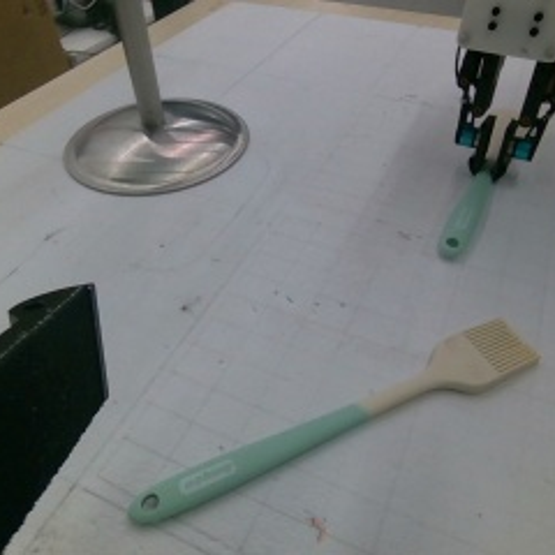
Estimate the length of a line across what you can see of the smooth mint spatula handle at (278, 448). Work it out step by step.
True size ≈ 11.1 cm
Edge pixels: (130, 515), (366, 410)
Size in the image = sqrt((366 - 130)^2 + (515 - 410)^2) = 258 px
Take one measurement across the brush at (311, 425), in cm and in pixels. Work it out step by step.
True size ≈ 19.7 cm
Edge pixels: (139, 496), (521, 341)
Size in the image = sqrt((521 - 139)^2 + (496 - 341)^2) = 412 px
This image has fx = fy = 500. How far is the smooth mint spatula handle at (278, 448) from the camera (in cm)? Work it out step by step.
Depth = focal length * true size / size in the image = 500 * 11.1 / 258 = 21.5 cm
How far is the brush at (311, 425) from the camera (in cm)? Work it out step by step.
Depth = focal length * true size / size in the image = 500 * 19.7 / 412 = 23.9 cm
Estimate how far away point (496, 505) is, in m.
0.206
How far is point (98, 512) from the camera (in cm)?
20.6
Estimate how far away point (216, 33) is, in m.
0.581
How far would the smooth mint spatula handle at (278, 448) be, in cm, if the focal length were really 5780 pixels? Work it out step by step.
Depth = focal length * true size / size in the image = 5780 * 11.1 / 258 = 248.7 cm
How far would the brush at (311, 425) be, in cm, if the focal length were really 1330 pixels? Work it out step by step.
Depth = focal length * true size / size in the image = 1330 * 19.7 / 412 = 63.6 cm
